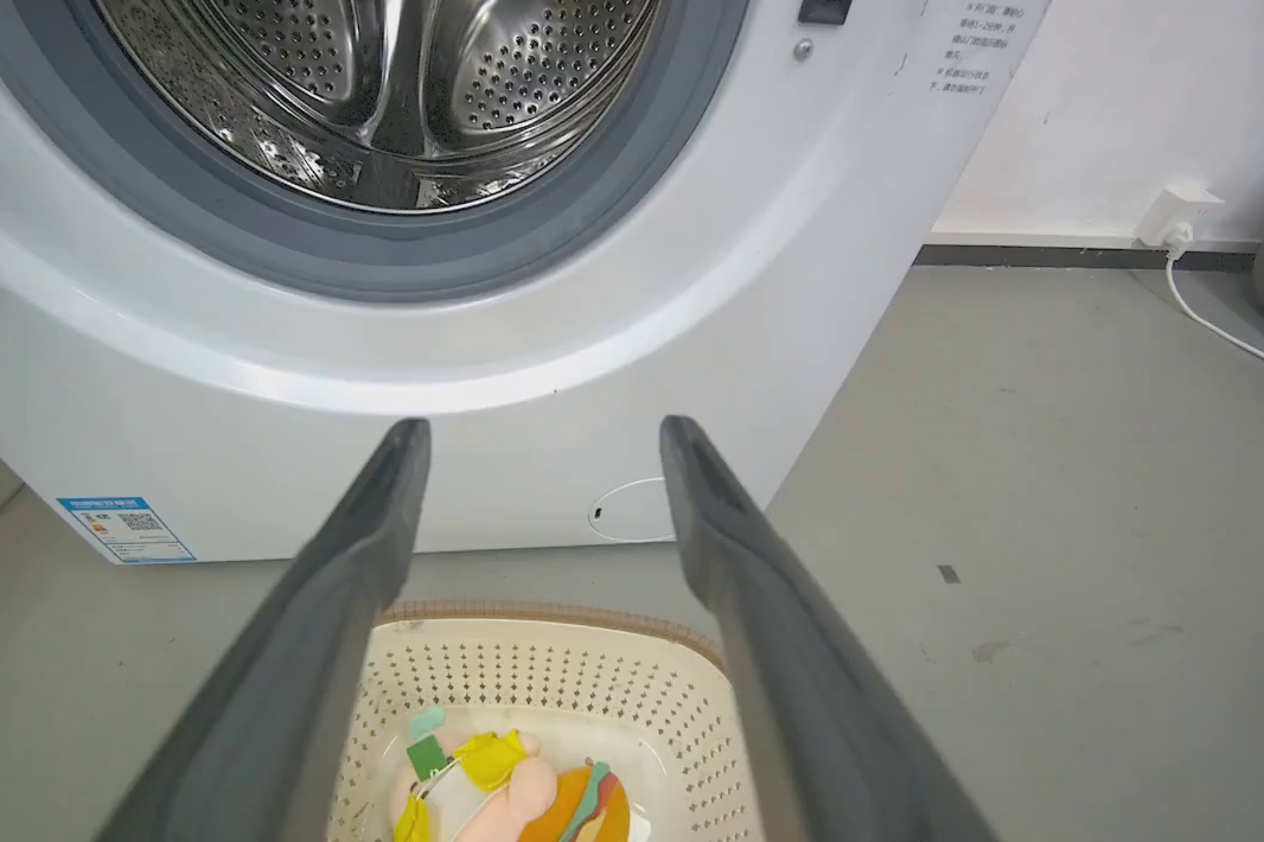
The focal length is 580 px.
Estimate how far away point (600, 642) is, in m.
0.399
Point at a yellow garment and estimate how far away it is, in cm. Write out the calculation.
Position in the image: (491, 754)
Opposite edges: (467, 776), (519, 738)
Size in the image = √((519 - 467)² + (776 - 738)²) = 64 px
Physical size ≈ 4.6 cm
Distance from the camera = focal length · physical size / size in the image = 580 · 4.6 / 64 = 41.7 cm
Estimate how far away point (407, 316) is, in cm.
36.7
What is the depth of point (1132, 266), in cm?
101.0
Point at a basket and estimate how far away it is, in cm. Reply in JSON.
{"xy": [601, 680], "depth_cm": 43.6}
